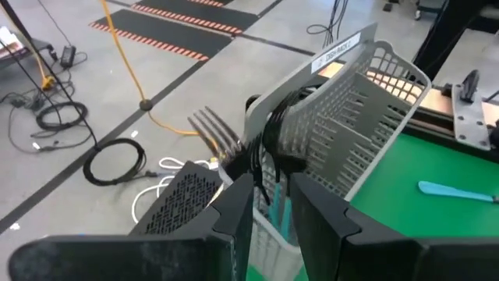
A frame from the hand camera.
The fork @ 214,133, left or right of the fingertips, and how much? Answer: 1.6 inches left
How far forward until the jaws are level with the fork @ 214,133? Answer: 4.1 inches
